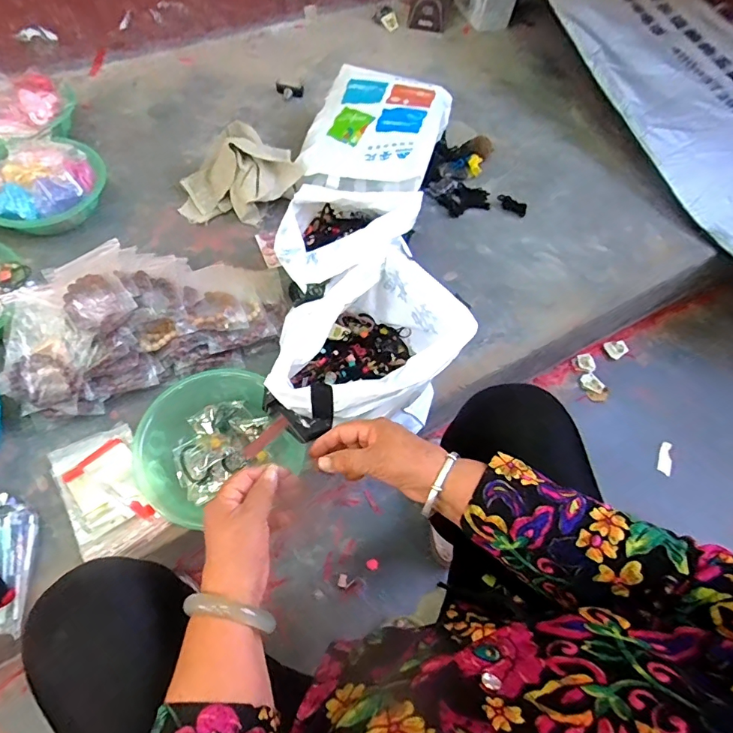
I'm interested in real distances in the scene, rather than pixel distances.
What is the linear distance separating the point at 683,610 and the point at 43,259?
104.5 centimetres

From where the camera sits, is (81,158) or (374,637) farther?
(81,158)

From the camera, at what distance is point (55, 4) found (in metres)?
1.053

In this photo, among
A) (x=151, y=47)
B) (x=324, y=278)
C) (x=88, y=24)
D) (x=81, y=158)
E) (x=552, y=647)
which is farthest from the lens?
(x=151, y=47)

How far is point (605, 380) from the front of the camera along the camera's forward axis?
1059 millimetres

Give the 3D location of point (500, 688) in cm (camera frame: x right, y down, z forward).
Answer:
(7.4, 18.0, 24.6)

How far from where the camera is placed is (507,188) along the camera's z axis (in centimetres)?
107.3

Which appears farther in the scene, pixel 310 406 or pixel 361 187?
pixel 361 187

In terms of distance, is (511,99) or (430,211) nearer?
(430,211)

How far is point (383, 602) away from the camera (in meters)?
0.787

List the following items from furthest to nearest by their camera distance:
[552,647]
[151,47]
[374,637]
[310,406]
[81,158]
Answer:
[151,47] → [81,158] → [310,406] → [374,637] → [552,647]

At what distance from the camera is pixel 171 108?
1095 mm

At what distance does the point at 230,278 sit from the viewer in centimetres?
81.3

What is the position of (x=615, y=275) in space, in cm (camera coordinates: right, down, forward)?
(52.6, -18.8, 101.1)

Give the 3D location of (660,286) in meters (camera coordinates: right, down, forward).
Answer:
(0.657, -0.175, 1.073)

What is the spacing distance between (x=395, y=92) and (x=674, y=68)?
0.777 metres

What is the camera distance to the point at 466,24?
1493 mm

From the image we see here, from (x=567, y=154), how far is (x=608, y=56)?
11.23 inches

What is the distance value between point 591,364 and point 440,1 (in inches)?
44.59

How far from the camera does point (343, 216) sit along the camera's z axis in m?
0.889

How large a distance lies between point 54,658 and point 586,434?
1.088 metres

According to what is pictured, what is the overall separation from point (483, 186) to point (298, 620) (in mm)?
988

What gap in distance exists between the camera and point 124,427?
68.9 cm
